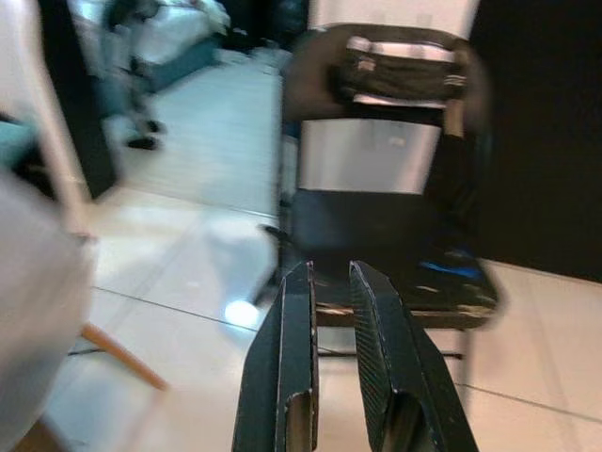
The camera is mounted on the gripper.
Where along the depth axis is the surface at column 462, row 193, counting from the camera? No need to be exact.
Estimated at 0.78 m.
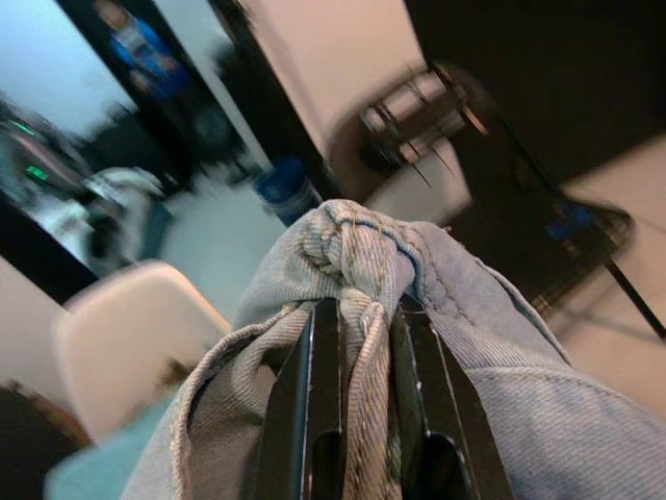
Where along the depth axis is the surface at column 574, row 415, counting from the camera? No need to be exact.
Estimated at 0.09 m.
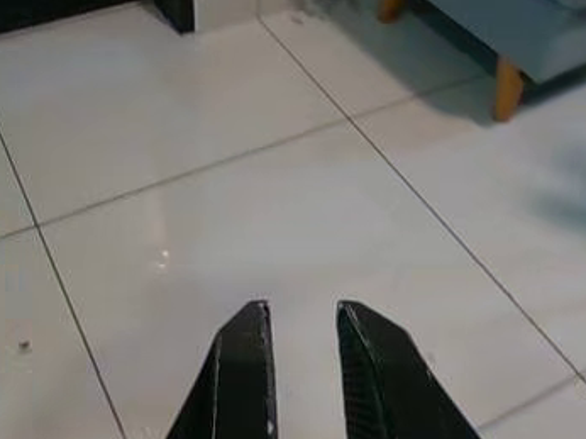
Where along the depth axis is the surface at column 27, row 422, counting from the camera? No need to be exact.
Estimated at 0.80 m.
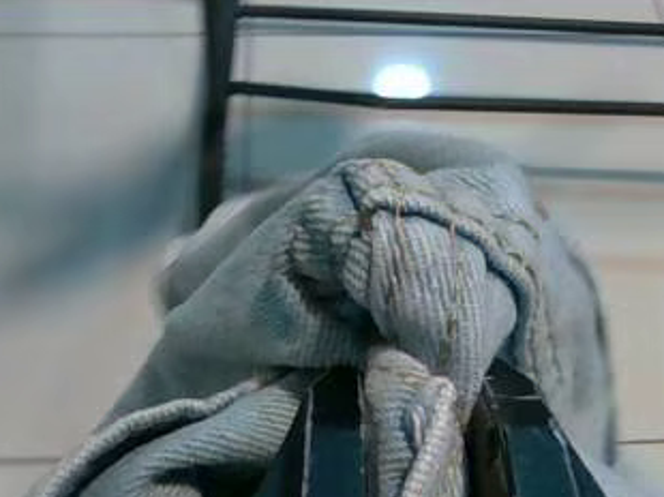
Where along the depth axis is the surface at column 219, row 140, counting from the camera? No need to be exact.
Estimated at 0.84 m.
